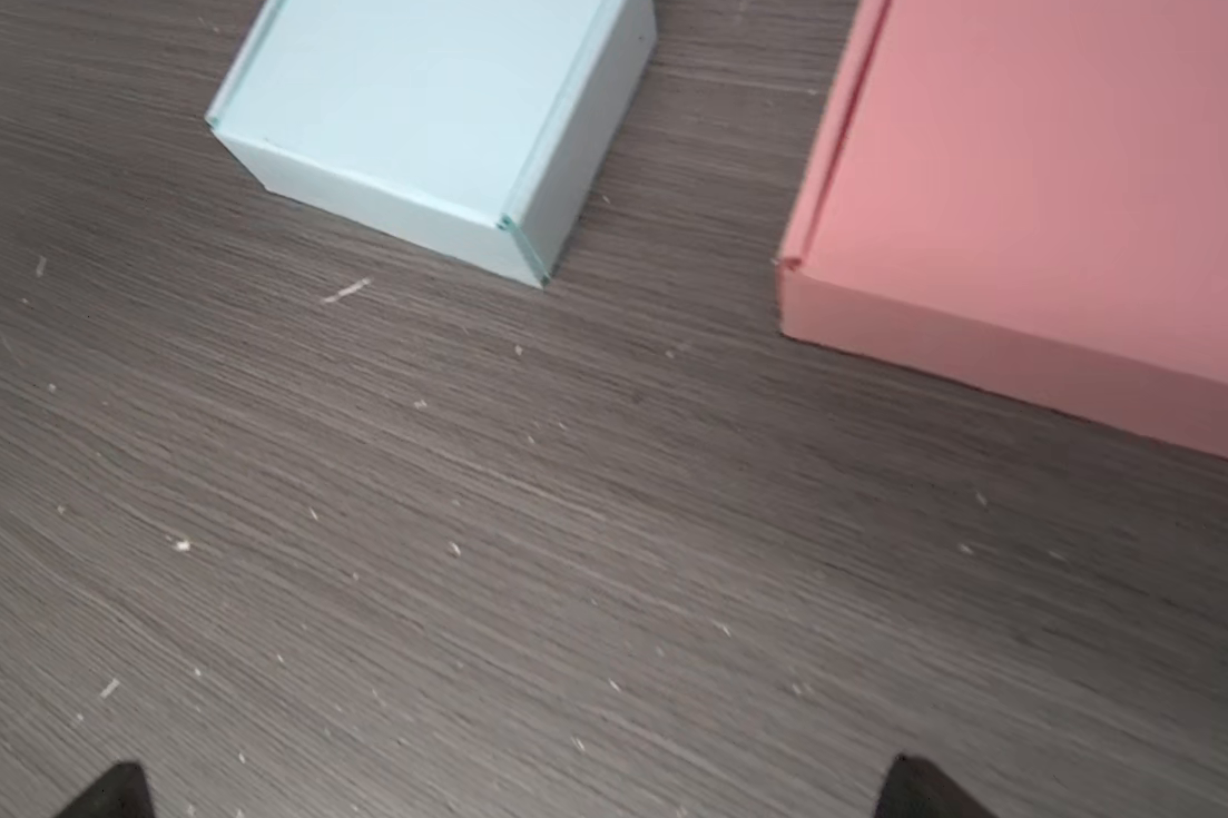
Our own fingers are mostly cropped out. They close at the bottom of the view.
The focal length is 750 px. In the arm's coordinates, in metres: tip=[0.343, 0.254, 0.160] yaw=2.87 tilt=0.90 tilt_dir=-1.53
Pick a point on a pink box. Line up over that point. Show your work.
Pink box: at (1211, 213)
Where the gripper would land: (713, 734)
Error right in the picture ≈ 0.134 m
Error up in the picture ≈ 0.111 m
Picture right, in the arm's axes = (cos(yaw), sin(yaw)) = (cos(2.87), sin(2.87)) = (-0.963, 0.268)
Picture up, in the arm's axes = (-sin(yaw), cos(yaw)) = (-0.268, -0.963)
Move = error right × picture right + error up × picture up = 0.134 × (-0.963, 0.268) + 0.111 × (-0.268, -0.963) = (-0.159, -0.071) m
Goal = tip + move = (0.343, 0.254) + (-0.159, -0.071) = (0.184, 0.183) m
Length of the move = √((-0.159)² + (-0.071)²) = 0.174 m
Lined up to begin with (within 0.02 m)? 0.174 ≥ 0.02, so no
